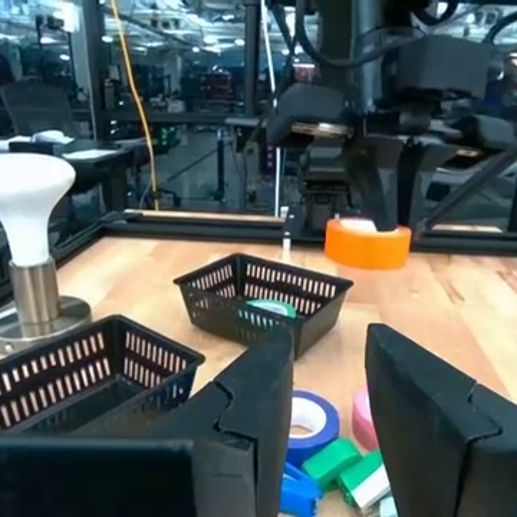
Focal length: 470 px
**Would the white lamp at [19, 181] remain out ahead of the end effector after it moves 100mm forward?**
Yes

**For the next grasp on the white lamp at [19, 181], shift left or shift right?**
left

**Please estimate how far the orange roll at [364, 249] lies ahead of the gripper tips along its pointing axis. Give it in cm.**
20.9

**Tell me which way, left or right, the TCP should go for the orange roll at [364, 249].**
right

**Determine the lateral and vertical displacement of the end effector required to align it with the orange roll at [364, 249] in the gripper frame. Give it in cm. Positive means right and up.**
[4.4, -4.4]

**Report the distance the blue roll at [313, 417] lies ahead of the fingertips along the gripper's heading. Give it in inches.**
7.5

